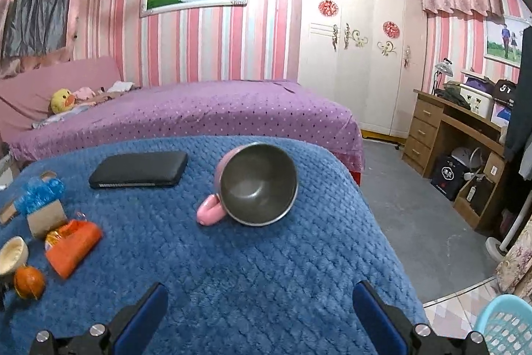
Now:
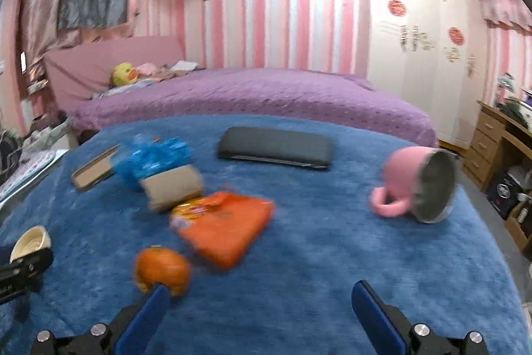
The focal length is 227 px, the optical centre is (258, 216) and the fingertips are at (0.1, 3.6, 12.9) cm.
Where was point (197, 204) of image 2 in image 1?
[58, 231]
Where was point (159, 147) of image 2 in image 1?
[43, 187]
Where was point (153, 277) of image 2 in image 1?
[21, 285]
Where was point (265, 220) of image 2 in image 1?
[93, 239]
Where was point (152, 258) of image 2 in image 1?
[21, 273]
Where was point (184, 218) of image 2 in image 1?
[50, 243]
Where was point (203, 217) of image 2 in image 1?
[59, 241]
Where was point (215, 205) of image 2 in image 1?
[66, 231]
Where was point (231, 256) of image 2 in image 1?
[65, 269]
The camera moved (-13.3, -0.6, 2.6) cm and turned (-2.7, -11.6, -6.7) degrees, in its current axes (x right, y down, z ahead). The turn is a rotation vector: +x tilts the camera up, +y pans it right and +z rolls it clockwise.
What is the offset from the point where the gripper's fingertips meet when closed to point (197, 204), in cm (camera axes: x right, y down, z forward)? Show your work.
Same point in image 1: (58, 231)
Lens distortion: too large to triangulate
Estimated depth ≈ 20.3 cm
Right of the camera = (x − centre x) × depth ÷ focal length = (197 − 258) × 20.3 ÷ 227 = -5.5 cm
Down from the camera = (y − centre y) × depth ÷ focal length = (204 − 216) × 20.3 ÷ 227 = -1.1 cm
From the fingertips = (right, down, depth) − fingertips = (-5.5, -1.1, 20.3) − (0.1, 3.6, 12.9) = (-5.6, -4.7, 7.4) cm
Is that point where the fingertips would close? no
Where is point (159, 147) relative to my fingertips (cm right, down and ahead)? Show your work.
Same point in image 1: (43, 187)
Lens distortion: too large to triangulate
Estimated depth ≈ 22.7 cm
Right of the camera ≈ -11.1 cm
Down from the camera ≈ -7.7 cm
From the fingertips = (right, down, depth) − fingertips = (-11.1, -7.7, 22.7) − (0.1, 3.6, 12.9) = (-11.2, -11.3, 9.8) cm
Is that point where the fingertips would close? no
